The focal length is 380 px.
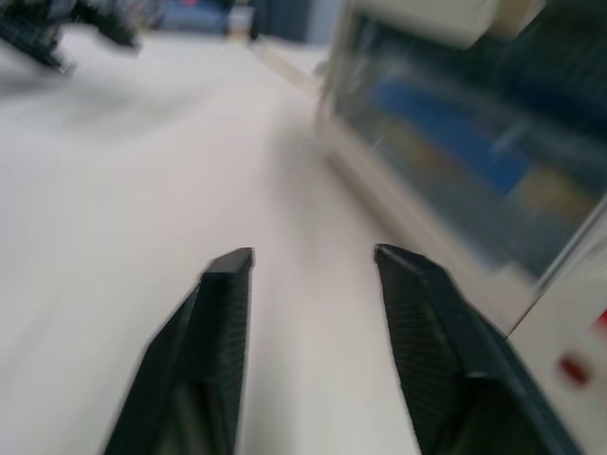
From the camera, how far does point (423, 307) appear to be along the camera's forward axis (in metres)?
0.07

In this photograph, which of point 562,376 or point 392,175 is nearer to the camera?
point 562,376

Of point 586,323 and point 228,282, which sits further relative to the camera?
point 586,323

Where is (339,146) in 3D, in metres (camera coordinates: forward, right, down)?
(0.348, 0.037, -0.074)

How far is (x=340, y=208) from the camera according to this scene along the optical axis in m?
0.33

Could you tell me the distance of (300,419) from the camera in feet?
0.52

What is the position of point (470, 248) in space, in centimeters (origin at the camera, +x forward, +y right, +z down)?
(21.8, 10.0, 1.3)

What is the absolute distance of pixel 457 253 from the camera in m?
0.23

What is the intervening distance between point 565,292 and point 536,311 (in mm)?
17

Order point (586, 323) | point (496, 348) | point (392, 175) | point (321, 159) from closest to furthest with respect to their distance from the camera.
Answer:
1. point (496, 348)
2. point (586, 323)
3. point (392, 175)
4. point (321, 159)

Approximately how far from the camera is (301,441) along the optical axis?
0.490 feet

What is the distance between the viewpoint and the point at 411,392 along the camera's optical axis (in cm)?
7.3

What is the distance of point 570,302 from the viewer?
147mm

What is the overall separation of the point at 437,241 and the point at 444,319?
18.8 centimetres

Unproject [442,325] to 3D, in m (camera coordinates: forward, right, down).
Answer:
(0.062, 0.024, 0.017)

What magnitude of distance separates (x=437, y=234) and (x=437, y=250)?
0.01 metres

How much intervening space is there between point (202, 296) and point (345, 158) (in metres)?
0.29

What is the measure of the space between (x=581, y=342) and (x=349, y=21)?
28.8 centimetres

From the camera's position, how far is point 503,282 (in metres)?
0.19

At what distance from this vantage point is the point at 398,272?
0.08 meters

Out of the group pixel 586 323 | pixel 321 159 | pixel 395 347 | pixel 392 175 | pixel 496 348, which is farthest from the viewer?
pixel 321 159
